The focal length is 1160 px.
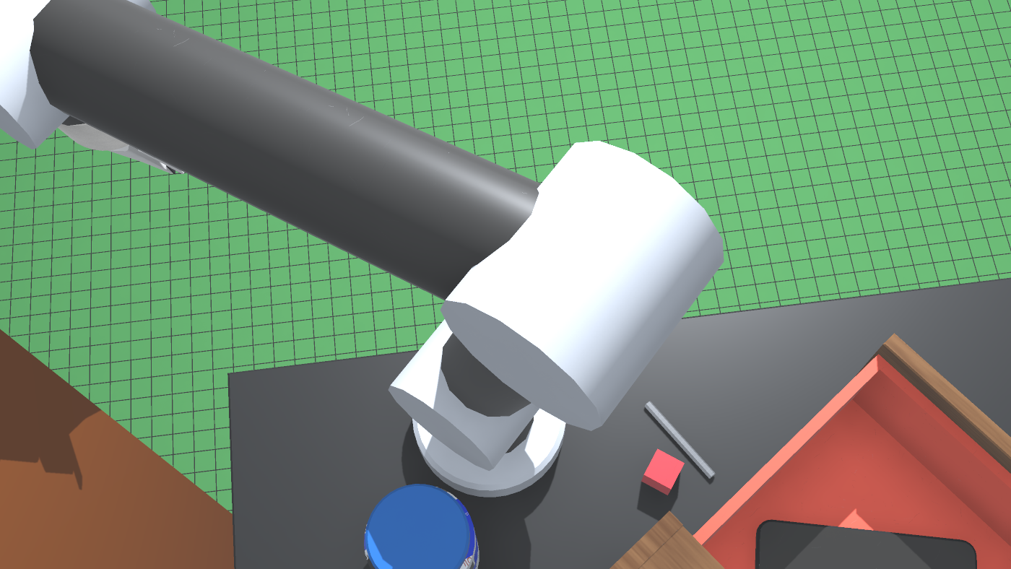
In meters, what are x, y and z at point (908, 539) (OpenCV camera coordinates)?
(0.287, 0.182, 0.828)

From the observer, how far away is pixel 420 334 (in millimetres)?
1888

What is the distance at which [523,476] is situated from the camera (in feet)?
3.116

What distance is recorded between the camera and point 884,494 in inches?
33.43

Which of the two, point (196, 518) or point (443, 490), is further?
point (196, 518)

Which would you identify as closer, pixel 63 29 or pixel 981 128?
pixel 63 29

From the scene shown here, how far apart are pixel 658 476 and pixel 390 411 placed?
236 mm

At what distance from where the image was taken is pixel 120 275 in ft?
6.357

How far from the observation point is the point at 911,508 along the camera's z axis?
0.845 m

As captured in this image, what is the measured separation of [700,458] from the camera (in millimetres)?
982

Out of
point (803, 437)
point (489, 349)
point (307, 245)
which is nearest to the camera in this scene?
point (489, 349)

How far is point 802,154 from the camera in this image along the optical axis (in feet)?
6.553

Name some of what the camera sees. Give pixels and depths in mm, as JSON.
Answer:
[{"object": "block", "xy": [662, 471], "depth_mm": 958}]

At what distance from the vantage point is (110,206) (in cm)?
198.6

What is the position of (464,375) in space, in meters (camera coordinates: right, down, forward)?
(-0.026, 0.058, 0.745)

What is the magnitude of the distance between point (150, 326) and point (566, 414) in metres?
1.456

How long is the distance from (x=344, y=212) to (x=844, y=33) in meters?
1.701

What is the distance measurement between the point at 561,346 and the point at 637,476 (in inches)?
19.14
